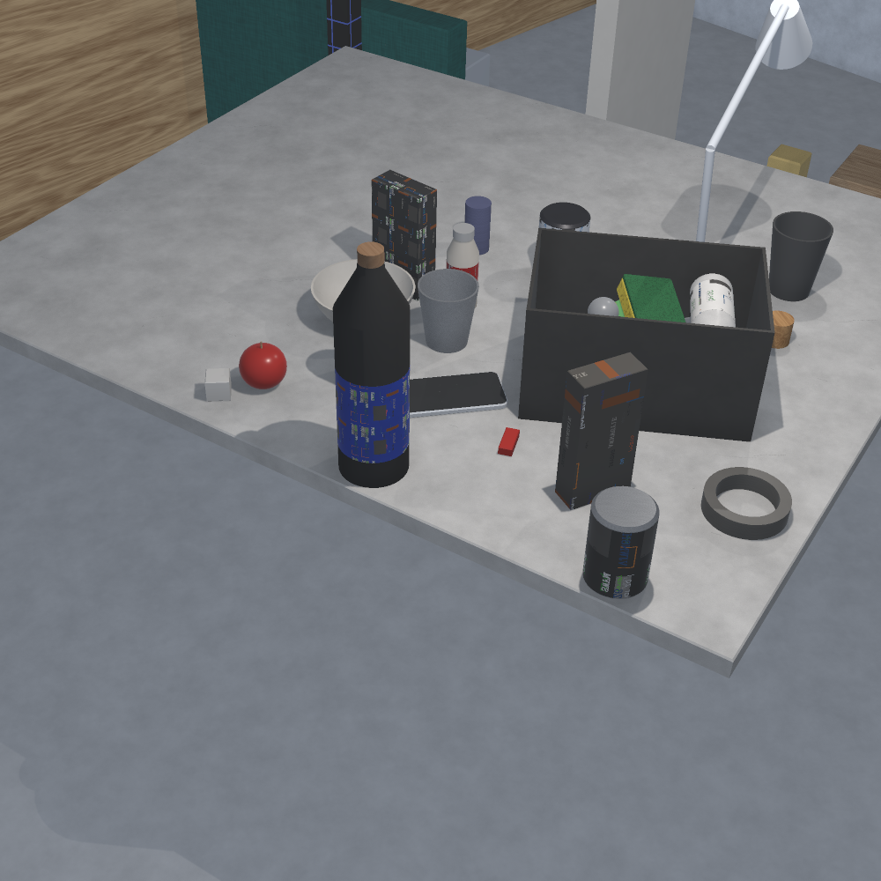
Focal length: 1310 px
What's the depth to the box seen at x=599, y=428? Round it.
1.5 m

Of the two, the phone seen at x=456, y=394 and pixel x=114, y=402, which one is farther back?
pixel x=114, y=402

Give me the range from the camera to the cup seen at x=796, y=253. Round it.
1.9 m

